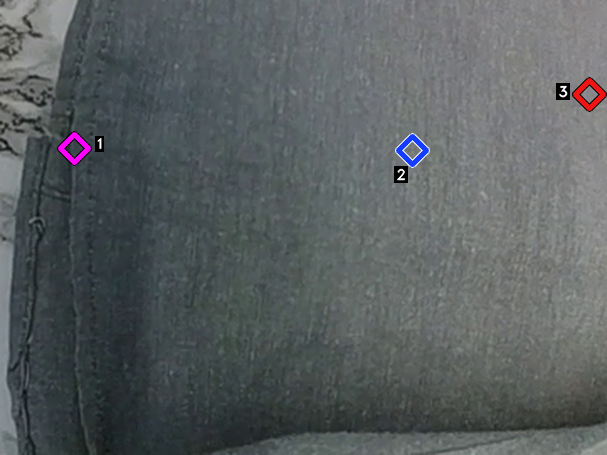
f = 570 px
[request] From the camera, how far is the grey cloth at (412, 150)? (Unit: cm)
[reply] Around 16.1 centimetres.
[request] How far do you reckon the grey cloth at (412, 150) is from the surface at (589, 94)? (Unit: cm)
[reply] Around 7.6 centimetres.
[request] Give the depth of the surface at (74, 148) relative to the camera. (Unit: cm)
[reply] Around 13.9 centimetres.
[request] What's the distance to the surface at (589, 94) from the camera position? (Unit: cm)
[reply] Around 18.0 centimetres.
